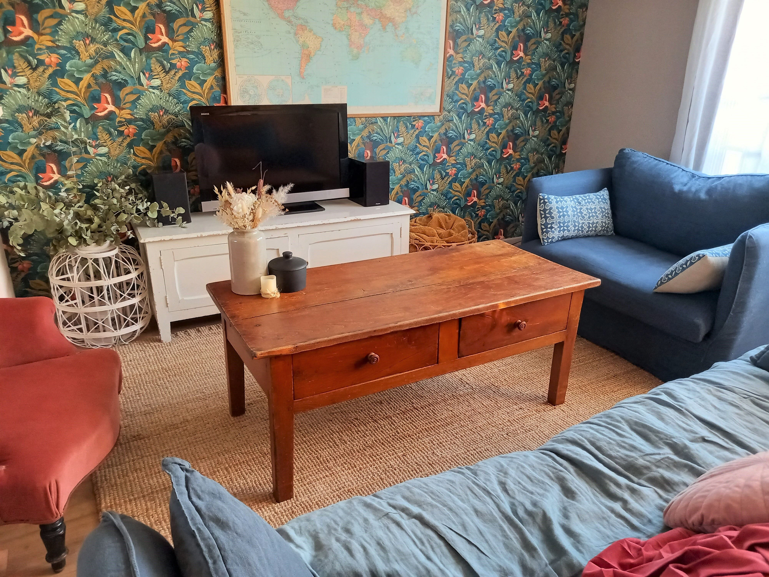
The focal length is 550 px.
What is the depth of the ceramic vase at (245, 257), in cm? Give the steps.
Opposite edges: (245, 229), (250, 294)
Actual size ~ 21.3 cm
Apparent size = sqrt((250 - 245)**2 + (294 - 229)**2) = 65 px
Depth = focal length * actual size / apparent size = 550 * 21.3 / 65 = 180.2 cm
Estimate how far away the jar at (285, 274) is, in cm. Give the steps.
Opposite edges: (287, 251), (287, 292)
Actual size ~ 13.8 cm
Apparent size = 292 - 251 = 41 px
Depth = focal length * actual size / apparent size = 550 * 13.8 / 41 = 185.1 cm
